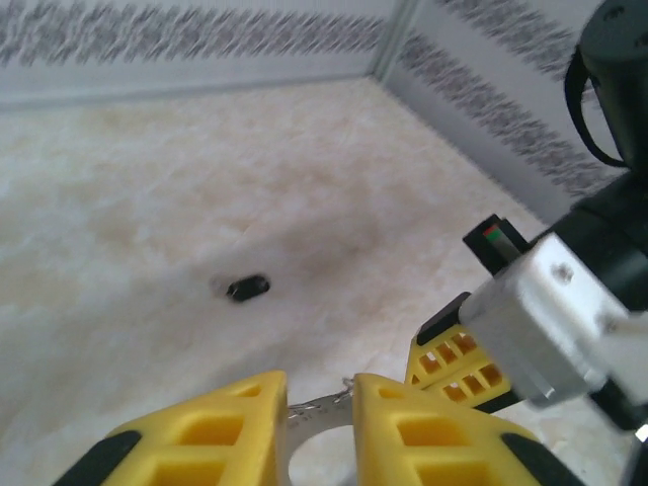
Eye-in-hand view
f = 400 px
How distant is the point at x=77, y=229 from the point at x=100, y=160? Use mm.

It's about 107 millimeters.

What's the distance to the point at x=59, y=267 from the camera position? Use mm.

Roughly 357 millimeters.

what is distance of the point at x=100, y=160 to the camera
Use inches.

I'd say 18.0 inches.

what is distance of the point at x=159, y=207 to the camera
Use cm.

It's about 44.1 centimeters away.

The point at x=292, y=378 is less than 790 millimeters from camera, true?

yes

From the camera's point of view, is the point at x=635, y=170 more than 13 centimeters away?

yes

